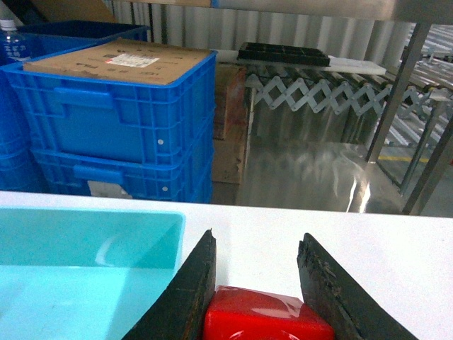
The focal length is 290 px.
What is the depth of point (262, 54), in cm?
141.0
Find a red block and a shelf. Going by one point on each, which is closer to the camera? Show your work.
Red block: pixel (265, 316), depth ≈ 7.2 cm
Shelf: pixel (407, 78), depth ≈ 107.2 cm
Depths: 7.2 < 107.2
Answer: red block
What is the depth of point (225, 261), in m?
0.43
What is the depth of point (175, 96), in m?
0.51
